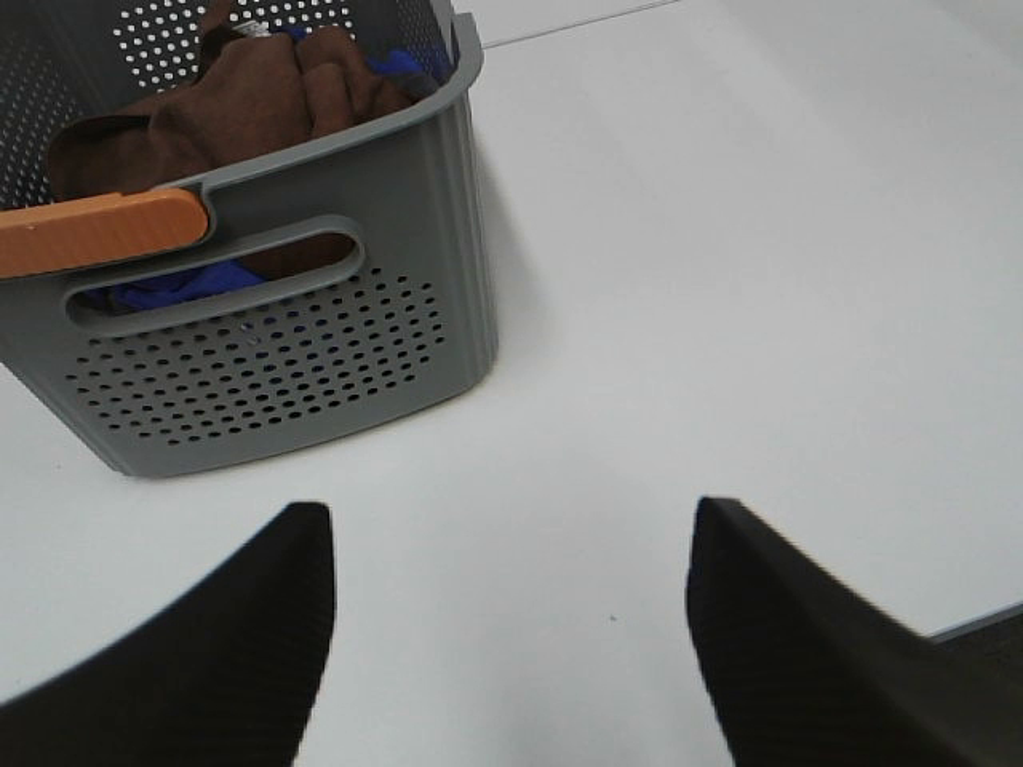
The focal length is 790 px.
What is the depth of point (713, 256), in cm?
50.8
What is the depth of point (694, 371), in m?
0.45
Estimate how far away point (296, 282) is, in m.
0.34
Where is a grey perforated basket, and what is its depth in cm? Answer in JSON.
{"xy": [320, 342], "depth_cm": 37.4}
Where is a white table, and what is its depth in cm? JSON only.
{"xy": [753, 272], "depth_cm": 49.5}
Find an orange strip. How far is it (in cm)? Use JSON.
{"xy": [95, 234], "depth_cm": 28.7}
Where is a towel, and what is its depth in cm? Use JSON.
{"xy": [240, 95], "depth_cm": 42.1}
